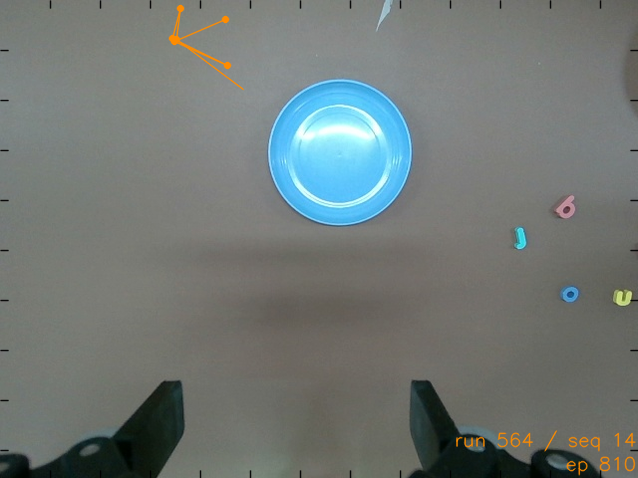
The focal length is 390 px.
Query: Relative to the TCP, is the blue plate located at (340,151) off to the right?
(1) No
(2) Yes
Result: 2
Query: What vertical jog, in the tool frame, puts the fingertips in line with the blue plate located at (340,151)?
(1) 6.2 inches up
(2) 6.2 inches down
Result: 1
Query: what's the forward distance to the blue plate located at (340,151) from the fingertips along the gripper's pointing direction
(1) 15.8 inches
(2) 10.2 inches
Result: 1
